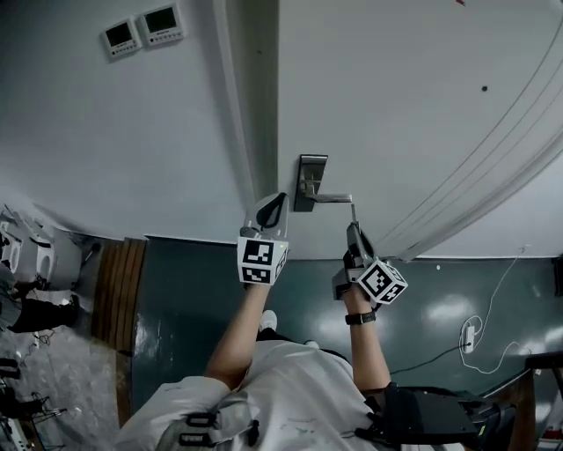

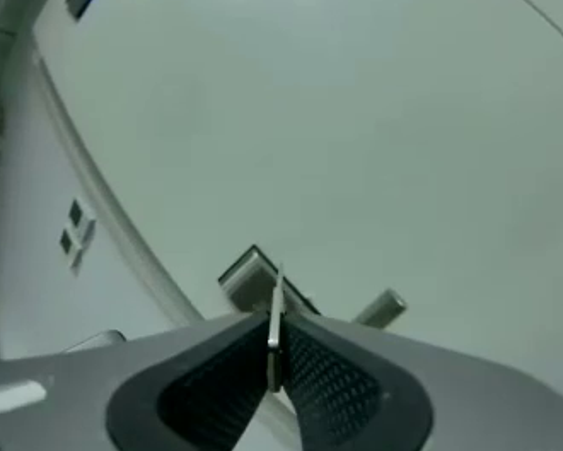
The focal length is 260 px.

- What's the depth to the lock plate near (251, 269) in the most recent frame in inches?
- About 11.4 inches
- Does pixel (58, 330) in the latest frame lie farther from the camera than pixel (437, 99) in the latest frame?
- Yes
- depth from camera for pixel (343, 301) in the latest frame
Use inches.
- About 10.8 inches
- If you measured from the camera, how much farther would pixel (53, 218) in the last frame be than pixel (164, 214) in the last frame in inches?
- About 9.1 inches
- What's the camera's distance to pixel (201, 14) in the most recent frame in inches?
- About 10.5 inches
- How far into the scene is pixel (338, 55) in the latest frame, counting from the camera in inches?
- About 9.2 inches
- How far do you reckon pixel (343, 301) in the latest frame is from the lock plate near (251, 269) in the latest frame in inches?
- About 4.2 inches
